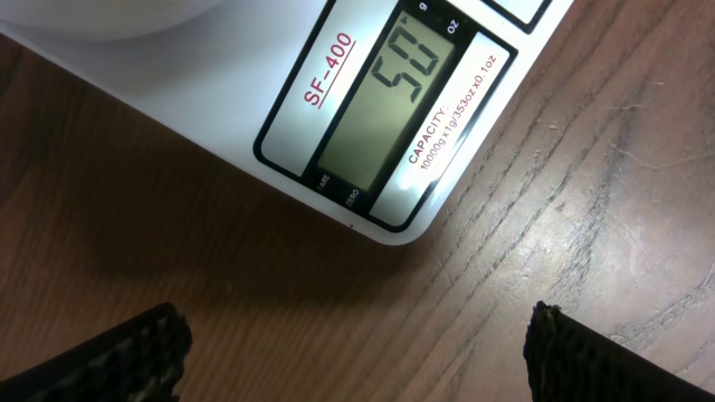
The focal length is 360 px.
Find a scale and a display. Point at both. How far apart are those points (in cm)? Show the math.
Scale: pixel (343, 94), depth ≈ 11.1 cm
Display: pixel (416, 51), depth ≈ 11.0 cm
Gap across the image ≈ 2.5 cm
Depth gap = 11.1 - 11.0 = 0.1 cm
Distance = √(gap across the image² + depth gap²) = √(2.5² + 0.1²) = 2.5 cm
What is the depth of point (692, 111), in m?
0.128
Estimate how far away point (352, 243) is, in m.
0.142
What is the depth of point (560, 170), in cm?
13.3
